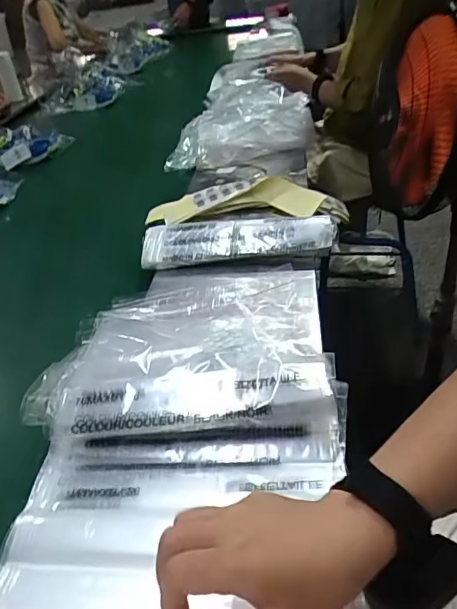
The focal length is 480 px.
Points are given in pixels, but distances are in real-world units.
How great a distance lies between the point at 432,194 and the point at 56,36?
2.24 meters

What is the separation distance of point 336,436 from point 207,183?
0.74 metres

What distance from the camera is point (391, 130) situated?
2.651ft

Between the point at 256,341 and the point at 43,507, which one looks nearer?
the point at 43,507

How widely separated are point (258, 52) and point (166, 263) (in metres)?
1.52

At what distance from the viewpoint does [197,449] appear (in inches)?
17.76

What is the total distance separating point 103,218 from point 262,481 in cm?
100.3

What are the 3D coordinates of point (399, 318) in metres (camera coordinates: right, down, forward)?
(0.620, 0.051, 1.755)

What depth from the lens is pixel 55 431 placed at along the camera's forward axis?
46.5 cm

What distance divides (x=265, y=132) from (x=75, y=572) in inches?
37.97

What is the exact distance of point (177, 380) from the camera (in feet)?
1.53

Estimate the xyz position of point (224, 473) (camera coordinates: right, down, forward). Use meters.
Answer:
(-0.003, 0.147, 0.422)

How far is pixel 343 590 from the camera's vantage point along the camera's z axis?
26.4cm

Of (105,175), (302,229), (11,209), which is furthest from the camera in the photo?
(105,175)

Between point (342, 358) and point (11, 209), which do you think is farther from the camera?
point (342, 358)

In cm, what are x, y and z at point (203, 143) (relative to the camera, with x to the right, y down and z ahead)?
(-5.9, -38.0, 114.6)

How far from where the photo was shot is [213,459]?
0.44 meters

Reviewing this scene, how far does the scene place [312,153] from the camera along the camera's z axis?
51.21 inches

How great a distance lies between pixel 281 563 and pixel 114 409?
0.783ft

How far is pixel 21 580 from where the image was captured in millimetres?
371

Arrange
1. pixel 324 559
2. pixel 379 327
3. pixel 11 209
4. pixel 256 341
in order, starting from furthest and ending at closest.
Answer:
pixel 379 327 > pixel 11 209 > pixel 256 341 > pixel 324 559

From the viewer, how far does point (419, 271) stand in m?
2.06
